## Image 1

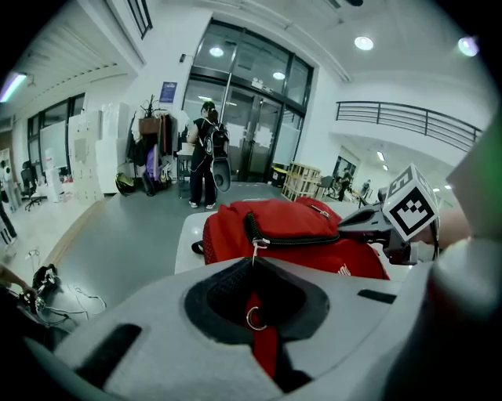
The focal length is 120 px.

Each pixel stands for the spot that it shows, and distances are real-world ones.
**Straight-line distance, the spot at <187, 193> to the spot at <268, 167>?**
Close to 7.9 feet.

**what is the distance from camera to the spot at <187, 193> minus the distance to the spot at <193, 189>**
1.4 feet, approximately.

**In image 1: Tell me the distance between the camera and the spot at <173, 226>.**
4.1 feet or so.

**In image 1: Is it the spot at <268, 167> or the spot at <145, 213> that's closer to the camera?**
That would be the spot at <145, 213>.

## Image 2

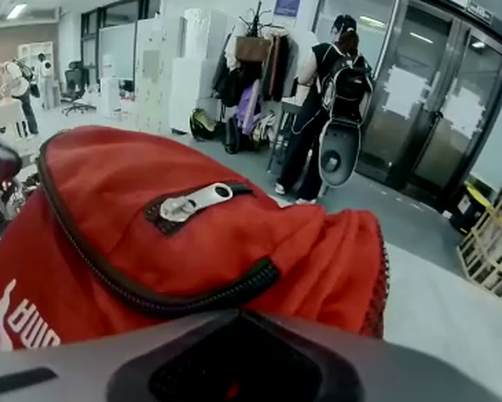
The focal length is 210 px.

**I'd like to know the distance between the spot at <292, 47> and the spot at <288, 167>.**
About 4.8 feet.

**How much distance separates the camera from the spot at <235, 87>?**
7.0 feet or so.

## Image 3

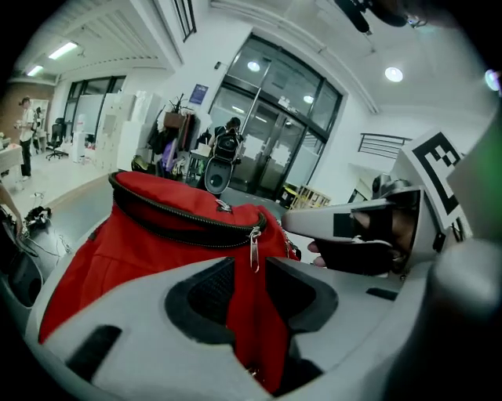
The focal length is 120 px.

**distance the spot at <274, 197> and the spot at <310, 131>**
Straight line: 7.5 feet.

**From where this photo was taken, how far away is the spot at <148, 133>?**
Somewhere near 5.6 feet.

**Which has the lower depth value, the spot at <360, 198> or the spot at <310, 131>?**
The spot at <310, 131> is nearer.

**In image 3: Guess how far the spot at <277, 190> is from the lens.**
Its depth is about 11.7 feet.

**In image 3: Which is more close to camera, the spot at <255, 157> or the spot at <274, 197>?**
The spot at <255, 157> is the nearer one.

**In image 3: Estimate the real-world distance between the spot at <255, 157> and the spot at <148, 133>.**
About 8.2 feet apart.

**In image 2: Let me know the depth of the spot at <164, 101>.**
Estimated at 8.8 feet.

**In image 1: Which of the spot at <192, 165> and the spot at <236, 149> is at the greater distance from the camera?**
The spot at <236, 149> is further.

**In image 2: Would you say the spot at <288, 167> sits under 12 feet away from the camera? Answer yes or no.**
yes

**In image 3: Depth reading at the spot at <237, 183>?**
The spot at <237, 183> sits about 10.6 feet away.

